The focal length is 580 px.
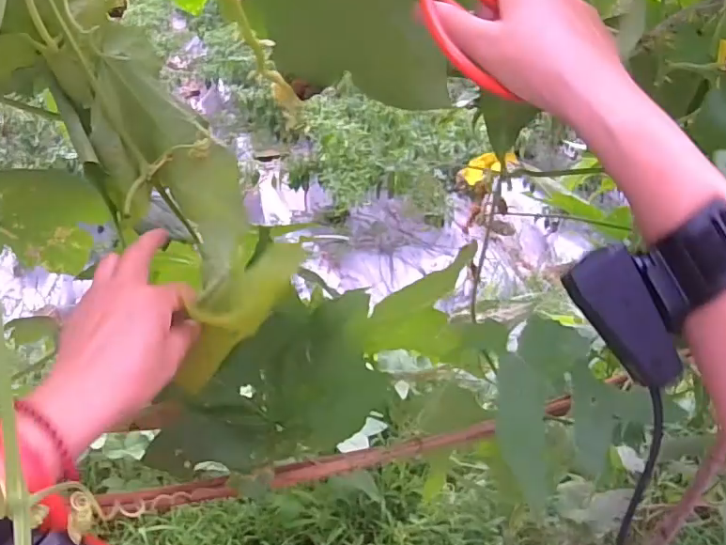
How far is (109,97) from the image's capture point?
15.10 inches

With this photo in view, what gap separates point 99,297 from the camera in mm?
324

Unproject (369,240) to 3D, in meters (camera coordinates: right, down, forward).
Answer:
(0.032, -0.158, 2.879)

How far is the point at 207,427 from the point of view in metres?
0.469

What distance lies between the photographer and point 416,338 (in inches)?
24.21

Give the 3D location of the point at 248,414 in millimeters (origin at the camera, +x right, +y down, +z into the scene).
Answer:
(-107, 135, 533)

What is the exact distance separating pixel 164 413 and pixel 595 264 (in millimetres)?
383

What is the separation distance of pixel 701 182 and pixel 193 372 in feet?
1.100

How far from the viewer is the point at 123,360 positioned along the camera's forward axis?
291 millimetres

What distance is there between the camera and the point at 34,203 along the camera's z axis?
0.525m

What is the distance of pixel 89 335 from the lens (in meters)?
0.298

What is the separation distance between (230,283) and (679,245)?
270 mm

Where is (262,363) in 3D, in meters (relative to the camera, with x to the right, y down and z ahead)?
(-0.094, 0.086, 0.538)

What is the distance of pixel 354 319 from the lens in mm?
525

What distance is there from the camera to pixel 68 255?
633 mm
